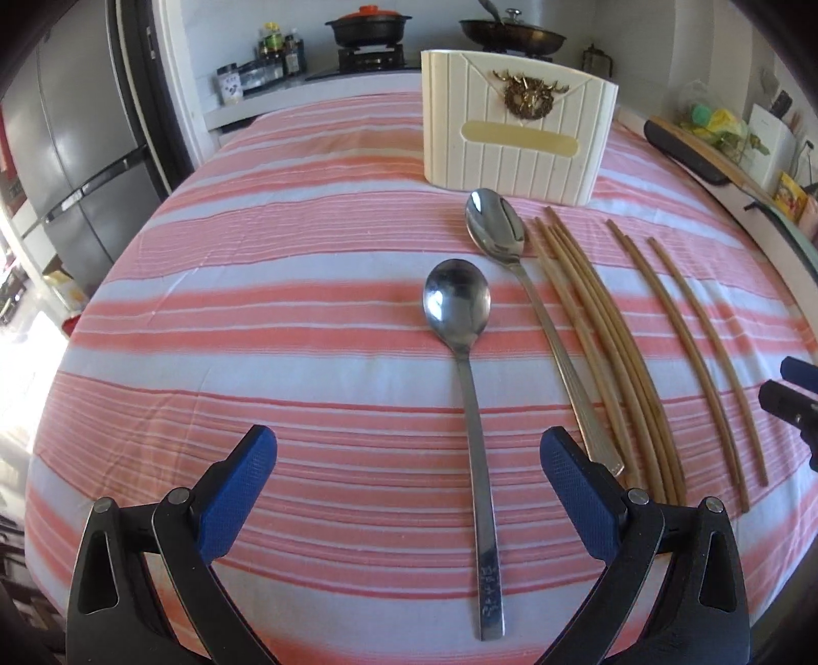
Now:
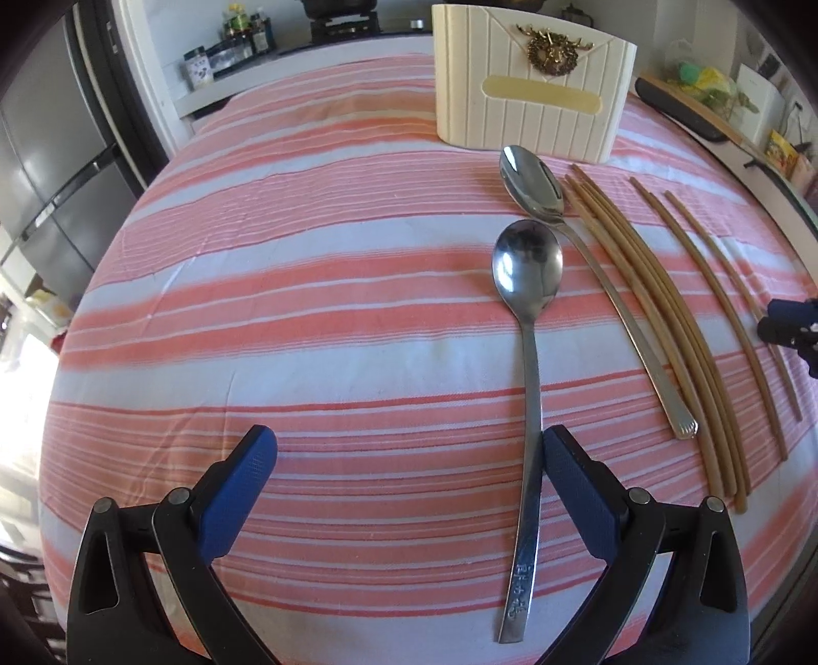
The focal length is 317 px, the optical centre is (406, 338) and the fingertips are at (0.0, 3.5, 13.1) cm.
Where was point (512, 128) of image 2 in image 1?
[490, 170]
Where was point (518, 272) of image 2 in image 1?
[448, 306]
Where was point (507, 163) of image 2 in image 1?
[473, 205]
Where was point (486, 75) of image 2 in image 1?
[465, 120]
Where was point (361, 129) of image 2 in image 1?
[357, 165]
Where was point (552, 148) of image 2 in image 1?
[529, 190]
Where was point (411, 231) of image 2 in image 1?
[372, 265]
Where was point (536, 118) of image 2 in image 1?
[512, 161]
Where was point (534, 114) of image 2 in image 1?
[511, 157]
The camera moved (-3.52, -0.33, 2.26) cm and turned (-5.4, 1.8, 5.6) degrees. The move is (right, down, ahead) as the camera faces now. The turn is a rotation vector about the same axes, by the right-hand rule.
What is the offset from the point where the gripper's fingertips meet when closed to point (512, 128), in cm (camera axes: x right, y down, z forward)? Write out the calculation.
Same point in image 1: (490, 170)
Lens distortion: too large to triangulate
Depth ≈ 19.6 cm
Right of the camera ≈ 8.3 cm
Down from the camera ≈ -16.3 cm
From the fingertips = (right, down, depth) - fingertips = (8.3, -16.3, 19.6) - (0.0, 3.5, 13.1) = (8.3, -19.8, 6.5) cm
If I closed now, would that point be between the fingertips? no
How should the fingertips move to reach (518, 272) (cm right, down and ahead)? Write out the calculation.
Same point in image 1: (448, 306)
Lens distortion: too large to triangulate
Depth ≈ 13.0 cm
Right of the camera ≈ 4.9 cm
Down from the camera ≈ -2.9 cm
From the fingertips = (right, down, depth) - fingertips = (4.9, -2.9, 13.0) - (0.0, 3.5, 13.1) = (4.9, -6.4, -0.1) cm
If I closed now, would that point be between the fingertips? no
